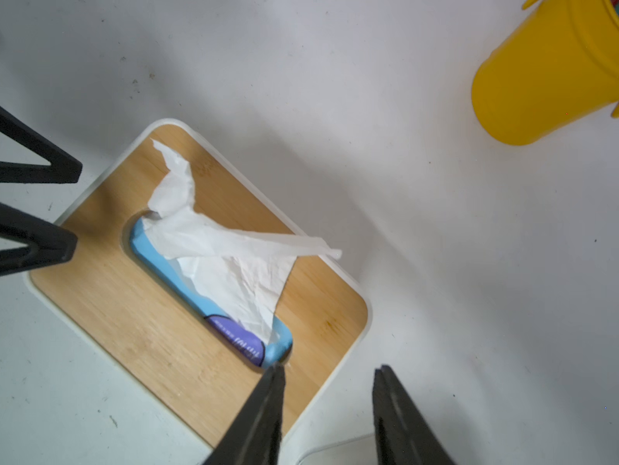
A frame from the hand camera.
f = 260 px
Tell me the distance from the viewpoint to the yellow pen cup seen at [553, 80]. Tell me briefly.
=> Around 7.6 inches.
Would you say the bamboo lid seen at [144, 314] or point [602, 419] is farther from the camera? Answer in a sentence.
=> The farther one is point [602, 419].
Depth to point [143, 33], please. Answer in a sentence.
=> That's 9.4 inches.
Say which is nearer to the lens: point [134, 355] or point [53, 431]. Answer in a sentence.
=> The closer one is point [134, 355].
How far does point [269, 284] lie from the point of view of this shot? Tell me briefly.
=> 6.1 inches from the camera.
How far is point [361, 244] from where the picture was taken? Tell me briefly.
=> Somewhere near 9.3 inches.
